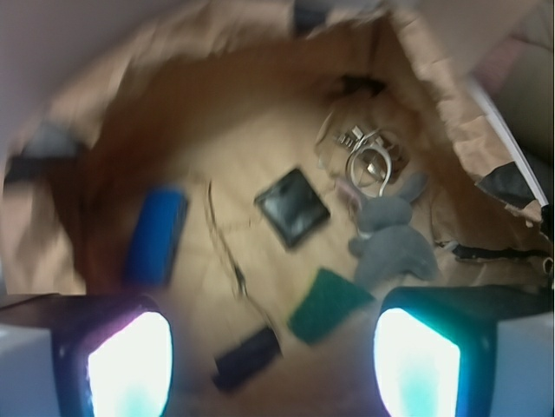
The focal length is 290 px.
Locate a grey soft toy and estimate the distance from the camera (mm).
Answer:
(395, 238), 192 mm

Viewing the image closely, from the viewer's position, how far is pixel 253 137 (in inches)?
9.68

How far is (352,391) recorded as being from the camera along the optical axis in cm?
19.6

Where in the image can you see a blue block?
[156,234]

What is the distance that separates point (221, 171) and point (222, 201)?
0.083 ft

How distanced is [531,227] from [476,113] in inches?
2.34

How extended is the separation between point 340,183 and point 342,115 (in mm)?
60

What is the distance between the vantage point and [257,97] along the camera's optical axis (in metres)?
0.238

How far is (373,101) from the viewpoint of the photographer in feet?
0.771

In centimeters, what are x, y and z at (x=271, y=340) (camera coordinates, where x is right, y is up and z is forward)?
(0.6, -9.6, 21.1)

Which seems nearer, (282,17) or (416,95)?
(282,17)

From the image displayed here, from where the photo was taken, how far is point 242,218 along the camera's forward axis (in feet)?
0.771

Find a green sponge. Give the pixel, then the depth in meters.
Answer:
[328, 304], 0.198 meters

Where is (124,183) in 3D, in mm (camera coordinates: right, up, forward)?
(-114, 23, 231)

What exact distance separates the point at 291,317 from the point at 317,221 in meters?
0.074

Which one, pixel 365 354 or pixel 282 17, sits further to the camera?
pixel 365 354

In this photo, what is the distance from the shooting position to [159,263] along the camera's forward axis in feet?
0.678

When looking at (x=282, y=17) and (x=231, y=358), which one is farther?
(x=231, y=358)

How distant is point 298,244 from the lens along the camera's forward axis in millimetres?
232

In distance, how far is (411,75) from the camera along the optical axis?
5.70 inches
